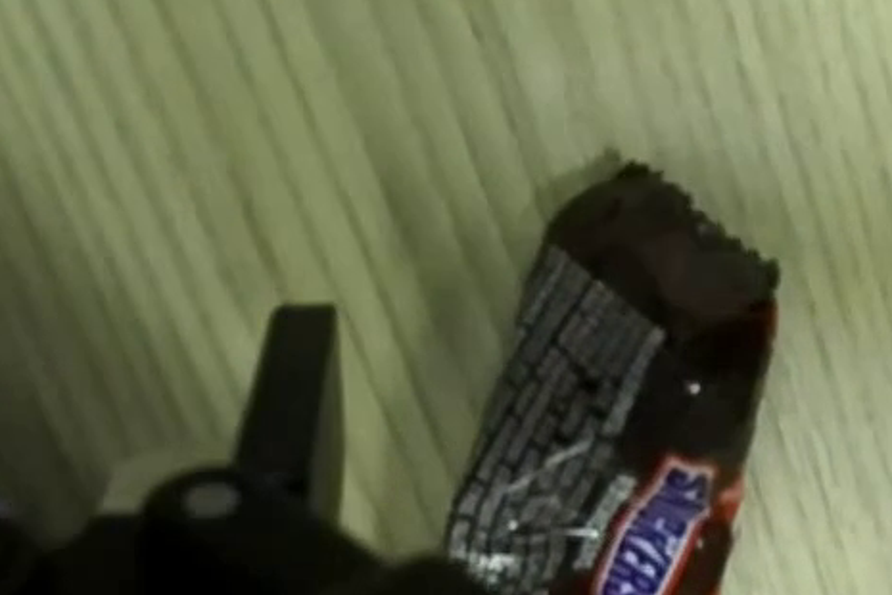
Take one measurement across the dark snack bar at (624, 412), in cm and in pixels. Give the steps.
Actual span ≈ 3.1 cm
Endpoints: (502, 372), (746, 452)
Span in pixels = √((746 − 502)² + (452 − 372)²) = 257 px
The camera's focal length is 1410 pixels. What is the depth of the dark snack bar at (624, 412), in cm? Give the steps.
Depth = focal length × actual span ÷ span in pixels = 1410 × 3.1 ÷ 257 = 17.0 cm
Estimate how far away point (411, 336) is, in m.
0.18
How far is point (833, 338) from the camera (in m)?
0.19
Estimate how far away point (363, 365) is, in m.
0.18
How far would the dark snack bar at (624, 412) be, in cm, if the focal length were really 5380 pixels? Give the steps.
Depth = focal length × actual span ÷ span in pixels = 5380 × 3.1 ÷ 257 = 64.9 cm
